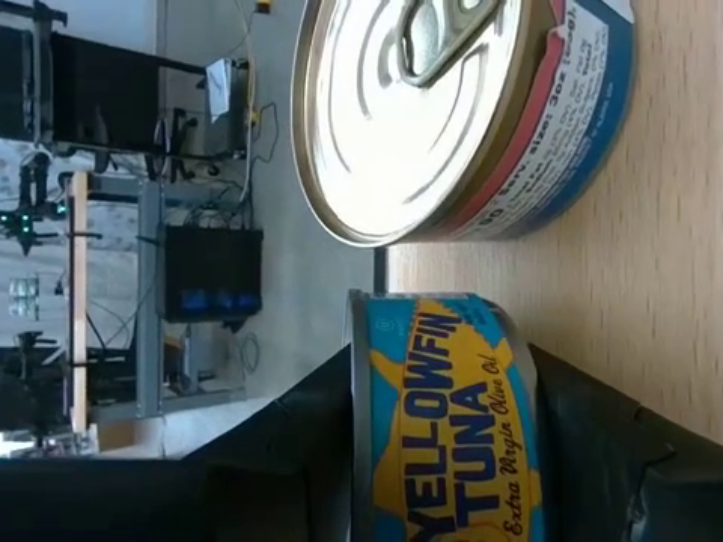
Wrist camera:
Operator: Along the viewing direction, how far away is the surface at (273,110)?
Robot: Estimated at 7.9 feet.
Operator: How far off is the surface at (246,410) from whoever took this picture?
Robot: About 9.1 feet.
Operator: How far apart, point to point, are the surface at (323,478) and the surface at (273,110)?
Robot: It comes to 8.2 feet.
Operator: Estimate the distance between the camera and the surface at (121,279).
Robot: The camera is 9.2 feet from the surface at (121,279).
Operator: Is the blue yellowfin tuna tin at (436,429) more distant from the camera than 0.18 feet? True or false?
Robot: true
